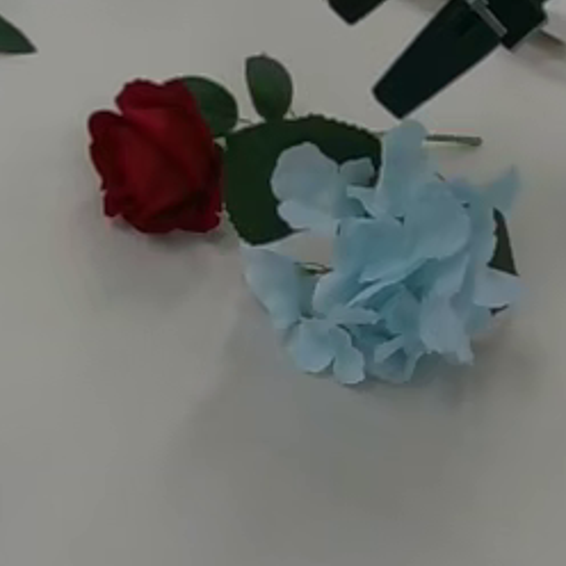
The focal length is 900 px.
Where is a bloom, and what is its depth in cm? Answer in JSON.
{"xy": [156, 160], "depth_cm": 49.1}
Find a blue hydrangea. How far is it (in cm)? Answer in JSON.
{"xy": [411, 261], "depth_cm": 43.9}
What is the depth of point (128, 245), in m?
0.520
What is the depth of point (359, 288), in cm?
44.7
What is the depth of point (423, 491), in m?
0.473
